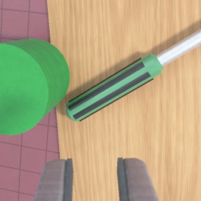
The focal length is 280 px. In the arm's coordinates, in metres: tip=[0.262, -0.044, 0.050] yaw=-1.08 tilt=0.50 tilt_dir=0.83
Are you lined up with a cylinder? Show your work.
Cylinder: pixel (14, 84)
Where the gripper would land: (119, 93)
Error right in the image ≈ -0.062 m
Error up in the image ≈ 0.013 m
Image right, in the arm's axes = (cos(yaw), sin(yaw)) = (cos(-1.08), sin(-1.08)) = (0.471, -0.882)
Image up, in the arm's axes = (-sin(yaw), cos(yaw)) = (0.882, 0.471)
Move = error right × image right + error up × image up = -0.062 × (0.471, -0.882) + 0.013 × (0.882, 0.471) = (-0.018, 0.061) m
Target = tip + move = (0.262, -0.044) + (-0.018, 0.061) = (0.244, 0.017) m
Distance to move = √((-0.018)² + 0.061²) = 0.064 m
Lined up (within 0.02 m)? 0.064 ≥ 0.02, so no
